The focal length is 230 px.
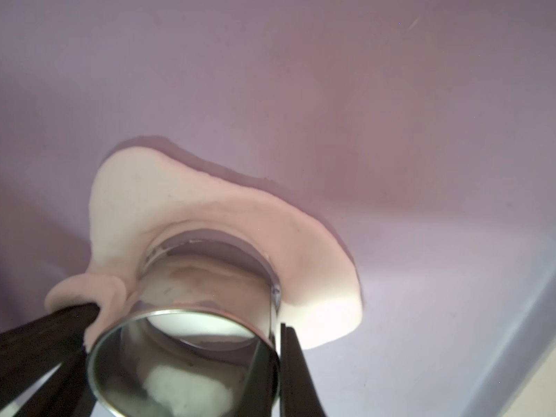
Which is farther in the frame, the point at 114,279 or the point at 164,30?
the point at 114,279

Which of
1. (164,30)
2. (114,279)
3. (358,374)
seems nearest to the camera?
(164,30)

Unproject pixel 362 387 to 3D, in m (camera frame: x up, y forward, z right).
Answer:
(-0.103, 0.144, 0.053)

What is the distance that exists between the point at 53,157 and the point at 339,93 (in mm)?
109

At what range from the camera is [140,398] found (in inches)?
3.83

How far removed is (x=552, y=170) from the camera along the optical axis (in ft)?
0.290

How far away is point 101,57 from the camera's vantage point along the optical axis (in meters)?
0.077

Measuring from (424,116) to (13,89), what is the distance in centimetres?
14.3

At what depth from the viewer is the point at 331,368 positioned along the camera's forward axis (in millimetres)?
136

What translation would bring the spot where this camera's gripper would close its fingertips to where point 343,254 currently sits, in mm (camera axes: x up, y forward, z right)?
(31, 10, 28)

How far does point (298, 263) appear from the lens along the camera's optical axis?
0.106 metres

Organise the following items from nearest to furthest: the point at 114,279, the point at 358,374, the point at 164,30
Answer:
the point at 164,30, the point at 114,279, the point at 358,374

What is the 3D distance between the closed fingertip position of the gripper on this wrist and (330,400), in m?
0.090

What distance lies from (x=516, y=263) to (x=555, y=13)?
0.293 ft

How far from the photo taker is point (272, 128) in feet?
0.278

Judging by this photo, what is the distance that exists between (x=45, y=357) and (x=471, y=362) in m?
0.204

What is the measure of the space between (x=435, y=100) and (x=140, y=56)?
100 millimetres

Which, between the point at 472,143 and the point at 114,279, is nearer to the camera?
the point at 472,143

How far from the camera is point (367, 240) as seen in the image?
0.103 metres

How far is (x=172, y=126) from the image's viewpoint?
8.5 cm

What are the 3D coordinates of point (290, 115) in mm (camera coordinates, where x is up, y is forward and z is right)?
(31, 83, 4)

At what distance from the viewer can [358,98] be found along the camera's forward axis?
80 mm

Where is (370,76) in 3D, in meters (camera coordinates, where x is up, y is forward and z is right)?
(0.041, 0.077, 0.031)

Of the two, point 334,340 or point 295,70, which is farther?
point 334,340

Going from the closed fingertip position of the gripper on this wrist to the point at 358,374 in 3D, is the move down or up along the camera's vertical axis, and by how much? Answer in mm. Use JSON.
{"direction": "down", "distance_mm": 42}

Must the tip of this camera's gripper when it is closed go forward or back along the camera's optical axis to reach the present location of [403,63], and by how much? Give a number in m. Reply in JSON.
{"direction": "back", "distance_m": 0.019}

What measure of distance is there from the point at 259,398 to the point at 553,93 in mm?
130
